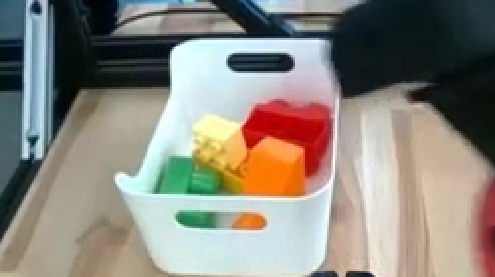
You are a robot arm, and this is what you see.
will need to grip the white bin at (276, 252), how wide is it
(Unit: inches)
6.0 in
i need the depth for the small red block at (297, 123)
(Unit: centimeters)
Close to 50.8 cm.
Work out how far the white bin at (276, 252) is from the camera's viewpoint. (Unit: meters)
It's about 0.422 m away.
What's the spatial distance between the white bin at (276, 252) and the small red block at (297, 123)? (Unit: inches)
Just about 5.0 in.
